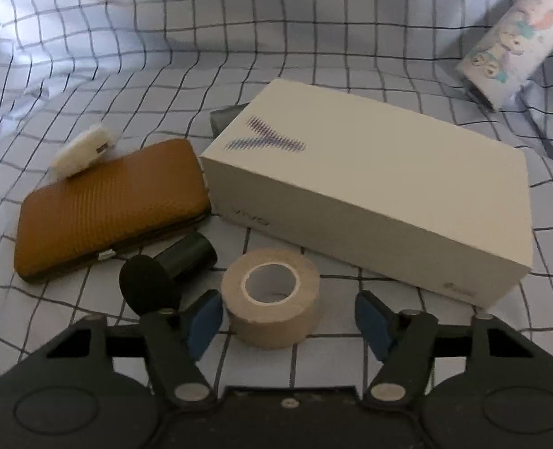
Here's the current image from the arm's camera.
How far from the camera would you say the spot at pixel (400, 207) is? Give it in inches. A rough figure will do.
6 inches
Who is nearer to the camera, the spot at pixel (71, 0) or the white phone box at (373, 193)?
the white phone box at (373, 193)
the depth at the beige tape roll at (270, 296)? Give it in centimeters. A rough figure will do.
15 centimeters
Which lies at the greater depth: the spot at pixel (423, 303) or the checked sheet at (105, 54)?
the checked sheet at (105, 54)
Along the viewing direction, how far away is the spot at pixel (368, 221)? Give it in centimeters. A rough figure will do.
15 centimeters
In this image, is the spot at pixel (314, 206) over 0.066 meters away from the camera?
yes
